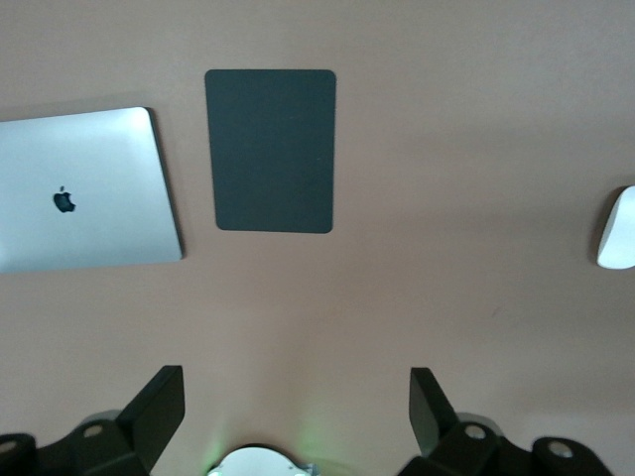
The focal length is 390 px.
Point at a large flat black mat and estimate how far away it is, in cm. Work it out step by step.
Pixel: (273, 149)
Endpoints: (270, 69), (270, 231)
Size in the image = 231 − 69 = 162 px
True size ≈ 20.8 cm
Depth = focal length × true size ÷ size in the image = 390 × 20.8 ÷ 162 = 50.1 cm
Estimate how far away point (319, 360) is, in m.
0.607
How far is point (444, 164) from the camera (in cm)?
49.4
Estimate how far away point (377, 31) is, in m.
0.447
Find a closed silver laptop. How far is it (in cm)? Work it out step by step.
Pixel: (84, 189)
Endpoints: (81, 114), (91, 267)
Size in the image = √((91 − 81)² + (267 − 114)²) = 153 px
True size ≈ 21.8 cm
Depth = focal length × true size ÷ size in the image = 390 × 21.8 ÷ 153 = 55.6 cm
